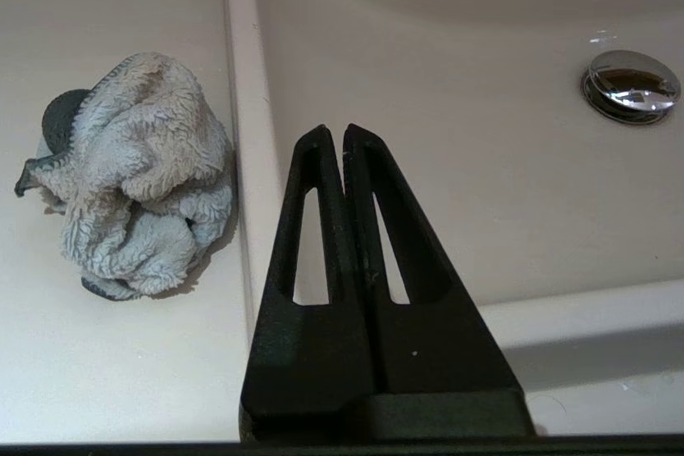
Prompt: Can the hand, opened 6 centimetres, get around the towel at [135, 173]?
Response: No.

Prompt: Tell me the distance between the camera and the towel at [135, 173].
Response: 21.2 centimetres.

